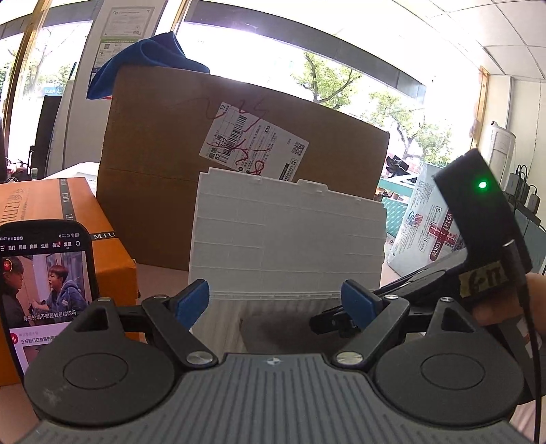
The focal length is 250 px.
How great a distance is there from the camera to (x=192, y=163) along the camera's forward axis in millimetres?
317

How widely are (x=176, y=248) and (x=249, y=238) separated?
0.627 ft

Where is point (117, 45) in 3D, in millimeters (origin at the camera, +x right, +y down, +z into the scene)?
(-975, -1108, 1077)

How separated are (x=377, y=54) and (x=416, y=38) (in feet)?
3.41

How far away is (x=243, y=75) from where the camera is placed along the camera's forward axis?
3227 millimetres

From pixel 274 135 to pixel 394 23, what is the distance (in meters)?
3.27

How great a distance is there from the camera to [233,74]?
10.448ft

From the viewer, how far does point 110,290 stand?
0.17 meters

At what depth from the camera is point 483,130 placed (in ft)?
7.05

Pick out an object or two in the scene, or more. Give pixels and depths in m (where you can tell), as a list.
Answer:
- white storage box (218, 328): 0.215 m
- blue cloth (143, 61): 0.246 m
- lit phone (44, 287)
- orange box (68, 212): 0.221 m
- large cardboard box (163, 164): 0.307 m

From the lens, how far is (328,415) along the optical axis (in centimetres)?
4.1

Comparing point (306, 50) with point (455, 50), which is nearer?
point (455, 50)

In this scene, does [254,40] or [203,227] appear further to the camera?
[254,40]

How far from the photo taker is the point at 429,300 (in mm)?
128

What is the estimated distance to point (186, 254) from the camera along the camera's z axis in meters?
0.37

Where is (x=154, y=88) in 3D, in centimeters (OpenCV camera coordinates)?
(-15.5, -17.3, 27.0)

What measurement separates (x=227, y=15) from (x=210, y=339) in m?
3.96

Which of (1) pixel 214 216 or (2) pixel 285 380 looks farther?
(1) pixel 214 216
